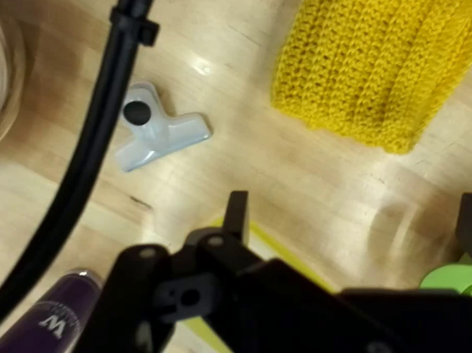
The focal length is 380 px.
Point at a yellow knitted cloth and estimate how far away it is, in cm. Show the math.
Position in the image: (387, 36)
Endpoints: (301, 7), (463, 76)
Size in pixels = sqrt((463 - 301)^2 + (76 - 7)^2) = 176 px
Physical size: about 14.6 cm
Distance from the camera = focal length * physical size / size in pixels = 380 * 14.6 / 176 = 31.5 cm
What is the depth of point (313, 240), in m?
0.391
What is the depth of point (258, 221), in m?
0.384
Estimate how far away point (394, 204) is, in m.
0.386
